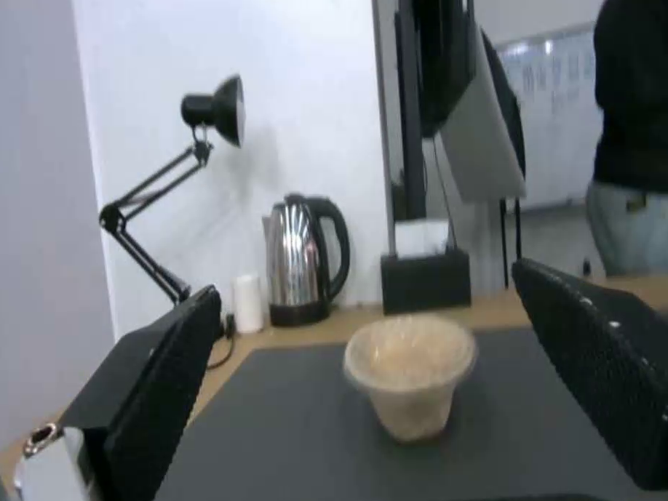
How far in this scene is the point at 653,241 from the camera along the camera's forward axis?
1.134 meters

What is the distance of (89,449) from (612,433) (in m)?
0.110

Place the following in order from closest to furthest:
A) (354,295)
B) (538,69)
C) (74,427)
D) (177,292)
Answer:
(74,427) → (177,292) → (354,295) → (538,69)

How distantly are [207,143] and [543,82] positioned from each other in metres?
2.896

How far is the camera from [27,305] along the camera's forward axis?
893 millimetres

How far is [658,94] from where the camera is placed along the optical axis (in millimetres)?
1089

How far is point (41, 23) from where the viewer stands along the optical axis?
0.949 m

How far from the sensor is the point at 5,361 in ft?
2.775

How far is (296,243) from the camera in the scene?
84.2 cm

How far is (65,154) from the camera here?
0.991 m

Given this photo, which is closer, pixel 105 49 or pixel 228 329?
pixel 228 329

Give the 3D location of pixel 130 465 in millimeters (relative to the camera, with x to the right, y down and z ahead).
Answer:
(-41, 33, 71)

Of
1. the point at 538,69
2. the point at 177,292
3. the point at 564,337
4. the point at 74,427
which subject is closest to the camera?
the point at 74,427

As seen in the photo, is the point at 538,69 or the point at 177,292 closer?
the point at 177,292

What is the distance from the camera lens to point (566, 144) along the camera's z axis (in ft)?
9.123

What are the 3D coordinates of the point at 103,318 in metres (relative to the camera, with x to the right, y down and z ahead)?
(-0.704, 0.158, 1.083)

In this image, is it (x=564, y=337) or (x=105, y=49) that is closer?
(x=564, y=337)

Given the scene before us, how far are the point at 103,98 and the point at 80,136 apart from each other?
10.6 cm

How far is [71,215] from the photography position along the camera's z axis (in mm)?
1001

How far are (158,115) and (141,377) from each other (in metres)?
1.102

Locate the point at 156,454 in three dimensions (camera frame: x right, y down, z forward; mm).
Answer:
(-40, 35, 80)

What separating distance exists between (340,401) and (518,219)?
2060mm

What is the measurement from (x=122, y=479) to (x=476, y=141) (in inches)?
83.59
